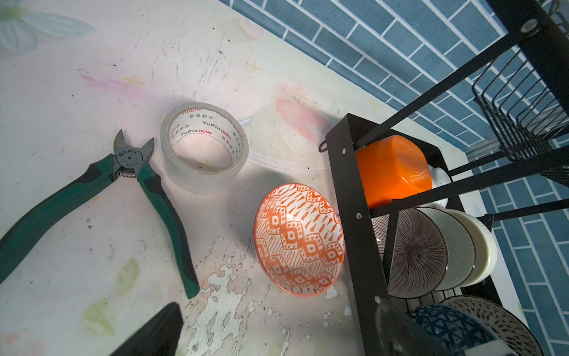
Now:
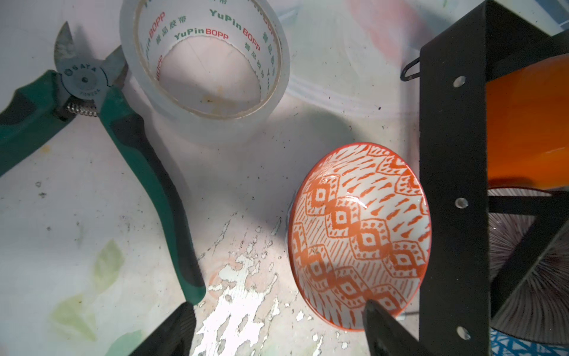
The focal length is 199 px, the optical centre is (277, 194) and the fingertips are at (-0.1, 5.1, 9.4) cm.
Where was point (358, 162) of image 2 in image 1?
[294, 196]
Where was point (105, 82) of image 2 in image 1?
[141, 158]
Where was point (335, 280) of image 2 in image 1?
[291, 276]
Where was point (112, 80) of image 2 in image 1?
[145, 157]
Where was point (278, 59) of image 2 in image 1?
[242, 144]
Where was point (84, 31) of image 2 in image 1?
[128, 134]
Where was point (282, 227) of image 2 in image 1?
[251, 244]
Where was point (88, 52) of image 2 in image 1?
[130, 144]
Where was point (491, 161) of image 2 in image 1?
[372, 192]
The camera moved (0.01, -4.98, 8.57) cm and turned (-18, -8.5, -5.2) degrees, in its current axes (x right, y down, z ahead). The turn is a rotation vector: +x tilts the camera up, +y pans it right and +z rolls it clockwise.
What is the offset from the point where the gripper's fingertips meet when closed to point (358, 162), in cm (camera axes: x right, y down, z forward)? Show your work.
Match in image 1: (294, 196)
Lens distortion: small
Corrected for the turn = (294, 196) rotated by (18, 8.5, 5.2) degrees = (329, 134)
Shift in x = 329 - 358 = -29 px
Pixels from centre = 329 - 277 = 52 px
Depth = (focal length * move right - pixels from centre * move ahead) / shift = (199 * 0.01 - 52 * 8.57) / (-29) = (1.99 - 445.64) / (-29) = -443.65 / (-29) = 15.3 cm
Right of the camera: about 6.3 cm
Down from the camera: about -2.3 cm
Offset = (right, down, depth) - fingertips = (6.3, -2.3, 15.3) - (-0.1, 5.1, 9.4) = (6.4, -7.4, 5.9) cm
Would the fingertips close on that exact spot? no
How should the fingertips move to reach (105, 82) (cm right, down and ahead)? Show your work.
Match in image 1: (141, 158)
Lens distortion: small
Corrected for the turn = (141, 158) rotated by (18, 8.5, 5.2) degrees = (174, 82)
Shift in x = 174 - 105 = 69 px
Pixels from centre = 174 - 277 = -103 px
Depth = (focal length * move right - pixels from centre * move ahead) / shift = (199 * 0.01 - (-103) * 8.57) / 69 = (1.99 - (-882.71)) / 69 = 884.7 / 69 = 12.8 cm
Right of the camera: about -11.0 cm
Down from the camera: about -6.8 cm
Offset = (right, down, depth) - fingertips = (-11.0, -6.8, 12.8) - (-0.1, 5.1, 9.4) = (-10.9, -11.9, 3.4) cm
Would the fingertips close on that exact spot? no
